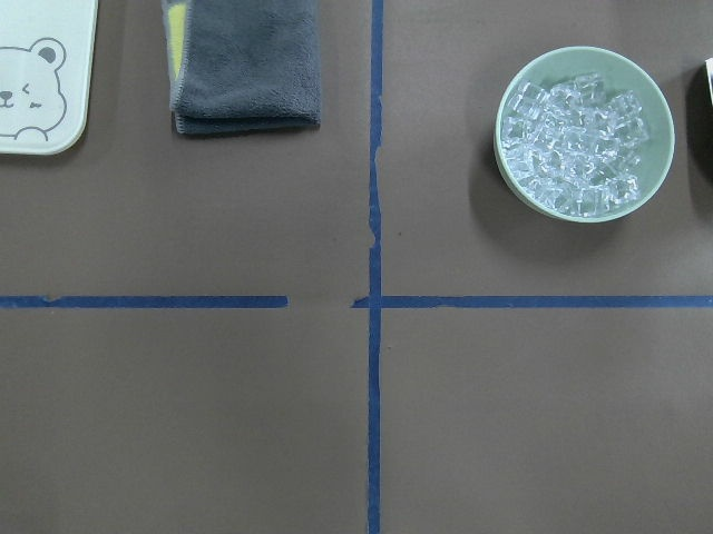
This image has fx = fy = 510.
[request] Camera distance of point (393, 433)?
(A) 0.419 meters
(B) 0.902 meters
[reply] A
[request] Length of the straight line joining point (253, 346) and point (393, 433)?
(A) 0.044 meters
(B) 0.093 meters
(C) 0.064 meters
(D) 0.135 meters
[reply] D
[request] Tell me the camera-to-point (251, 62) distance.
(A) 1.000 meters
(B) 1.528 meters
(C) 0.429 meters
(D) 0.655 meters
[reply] C
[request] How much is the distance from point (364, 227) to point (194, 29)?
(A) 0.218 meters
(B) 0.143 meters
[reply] A
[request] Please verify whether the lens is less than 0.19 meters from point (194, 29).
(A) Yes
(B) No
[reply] B
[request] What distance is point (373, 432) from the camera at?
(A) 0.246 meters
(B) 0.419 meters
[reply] B
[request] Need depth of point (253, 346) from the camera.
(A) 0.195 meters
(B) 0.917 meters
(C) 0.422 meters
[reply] C
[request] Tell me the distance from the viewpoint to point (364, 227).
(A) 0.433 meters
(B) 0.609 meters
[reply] A
